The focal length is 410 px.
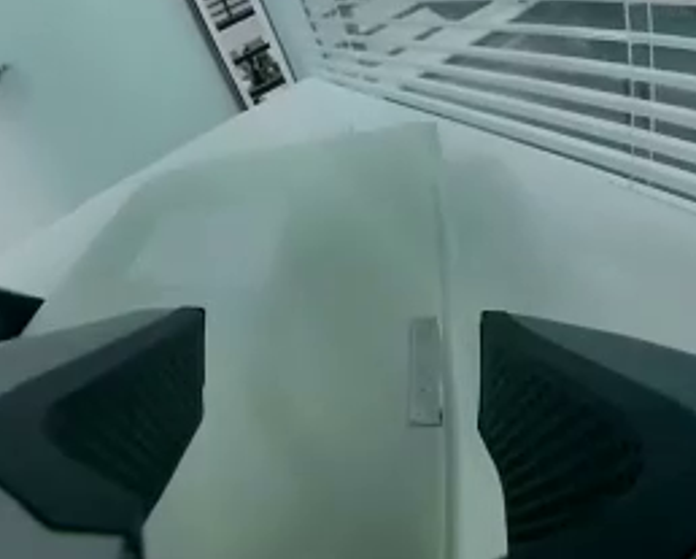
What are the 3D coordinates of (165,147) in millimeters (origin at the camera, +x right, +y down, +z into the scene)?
(-690, -458, 1394)

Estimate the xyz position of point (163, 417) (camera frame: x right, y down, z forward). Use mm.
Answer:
(-38, 31, 88)

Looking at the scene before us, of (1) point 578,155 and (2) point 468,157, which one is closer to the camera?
(1) point 578,155

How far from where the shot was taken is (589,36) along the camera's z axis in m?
0.19

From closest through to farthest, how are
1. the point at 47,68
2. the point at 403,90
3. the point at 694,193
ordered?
the point at 694,193, the point at 403,90, the point at 47,68

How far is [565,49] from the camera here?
0.21m

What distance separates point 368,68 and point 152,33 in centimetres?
115.4

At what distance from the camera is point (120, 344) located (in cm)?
7.5

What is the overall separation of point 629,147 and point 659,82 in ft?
0.17

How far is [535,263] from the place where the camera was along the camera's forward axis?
0.721 ft

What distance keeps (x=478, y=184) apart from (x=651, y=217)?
114 mm

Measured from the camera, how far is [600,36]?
183 mm

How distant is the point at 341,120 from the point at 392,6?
136 mm

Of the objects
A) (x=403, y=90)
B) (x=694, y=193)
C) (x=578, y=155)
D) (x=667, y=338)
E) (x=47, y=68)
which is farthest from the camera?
(x=47, y=68)

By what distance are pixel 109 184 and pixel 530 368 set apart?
1.64m

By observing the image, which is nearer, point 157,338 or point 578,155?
point 157,338

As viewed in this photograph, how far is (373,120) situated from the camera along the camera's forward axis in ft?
1.29

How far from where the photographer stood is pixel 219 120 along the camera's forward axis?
1.43m

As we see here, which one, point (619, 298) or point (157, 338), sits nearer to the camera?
point (157, 338)

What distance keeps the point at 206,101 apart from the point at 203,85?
2.51 inches

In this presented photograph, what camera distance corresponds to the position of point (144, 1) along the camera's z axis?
3.463 feet

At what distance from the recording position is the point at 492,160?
11.40 inches

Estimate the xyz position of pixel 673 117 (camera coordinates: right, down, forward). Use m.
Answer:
(0.183, -0.074, 0.181)
